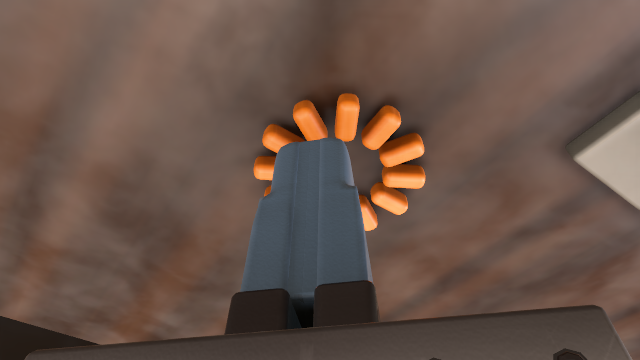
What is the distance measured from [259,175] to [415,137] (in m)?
0.064

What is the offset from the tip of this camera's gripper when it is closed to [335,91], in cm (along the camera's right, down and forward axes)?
(0.5, -3.5, 2.4)

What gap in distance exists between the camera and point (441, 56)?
5.75 inches

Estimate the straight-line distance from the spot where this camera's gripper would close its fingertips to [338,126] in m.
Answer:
0.033

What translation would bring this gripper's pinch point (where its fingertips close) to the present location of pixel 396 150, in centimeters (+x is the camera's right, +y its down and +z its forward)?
(2.9, -1.4, 3.1)

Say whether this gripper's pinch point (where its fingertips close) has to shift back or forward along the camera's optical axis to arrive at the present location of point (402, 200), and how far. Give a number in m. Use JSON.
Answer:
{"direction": "forward", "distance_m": 0.051}

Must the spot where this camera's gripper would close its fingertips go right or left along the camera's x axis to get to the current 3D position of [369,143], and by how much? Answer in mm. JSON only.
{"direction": "right", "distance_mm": 18}

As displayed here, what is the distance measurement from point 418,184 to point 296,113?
0.059 meters

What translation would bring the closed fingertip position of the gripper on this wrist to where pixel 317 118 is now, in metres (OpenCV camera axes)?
(-0.001, -0.025, 0.024)

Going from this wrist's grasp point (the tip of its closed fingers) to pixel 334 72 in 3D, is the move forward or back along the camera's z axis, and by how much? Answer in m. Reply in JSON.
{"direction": "forward", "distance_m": 0.019}

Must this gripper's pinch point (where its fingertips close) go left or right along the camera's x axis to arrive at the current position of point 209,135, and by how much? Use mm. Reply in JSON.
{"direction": "left", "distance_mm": 46}

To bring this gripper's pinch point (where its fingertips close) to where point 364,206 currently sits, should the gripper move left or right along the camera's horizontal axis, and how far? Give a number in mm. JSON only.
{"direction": "right", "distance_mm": 19}

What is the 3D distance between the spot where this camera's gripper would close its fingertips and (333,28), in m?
0.054

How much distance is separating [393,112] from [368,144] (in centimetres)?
1.5

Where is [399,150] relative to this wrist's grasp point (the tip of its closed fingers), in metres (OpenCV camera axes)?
(0.030, -0.014, 0.031)

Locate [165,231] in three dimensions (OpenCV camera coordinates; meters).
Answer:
(-0.077, 0.026, 0.208)

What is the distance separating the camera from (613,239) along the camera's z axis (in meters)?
0.208

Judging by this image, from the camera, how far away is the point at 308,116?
15.2 centimetres

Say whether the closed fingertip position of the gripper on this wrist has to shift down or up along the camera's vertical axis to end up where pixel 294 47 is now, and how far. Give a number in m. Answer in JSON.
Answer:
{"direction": "up", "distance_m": 0.048}

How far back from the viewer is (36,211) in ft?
0.657
